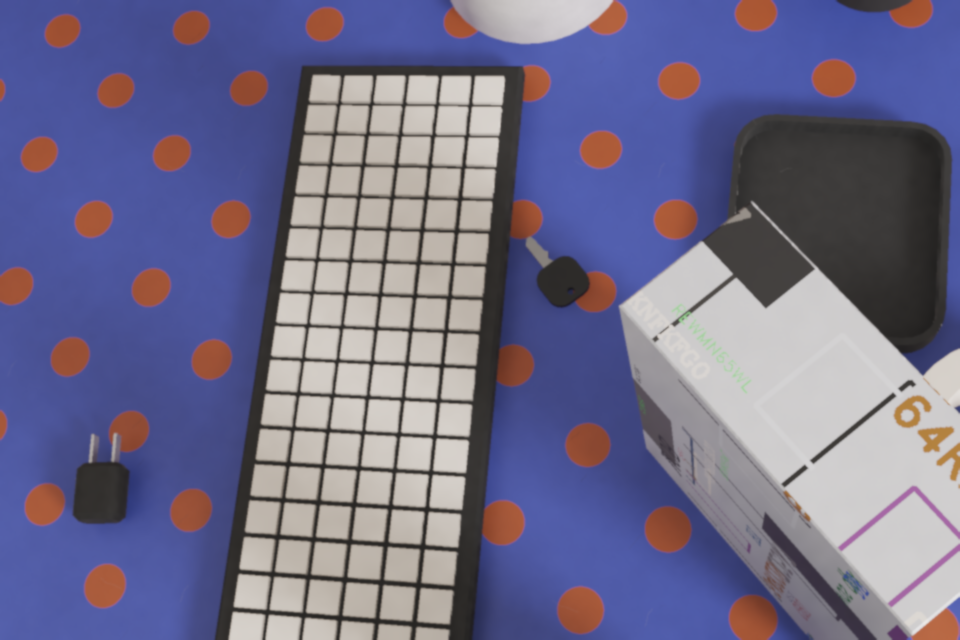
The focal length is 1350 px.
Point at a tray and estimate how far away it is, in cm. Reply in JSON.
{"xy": [858, 210], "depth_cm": 70.9}
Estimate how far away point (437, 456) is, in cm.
68.8
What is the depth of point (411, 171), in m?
0.743
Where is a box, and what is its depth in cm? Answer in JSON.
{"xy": [799, 433], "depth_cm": 45.8}
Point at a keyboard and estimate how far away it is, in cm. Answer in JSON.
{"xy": [377, 359], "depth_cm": 71.1}
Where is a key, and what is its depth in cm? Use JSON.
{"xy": [559, 276], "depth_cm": 72.4}
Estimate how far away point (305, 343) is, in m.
0.724
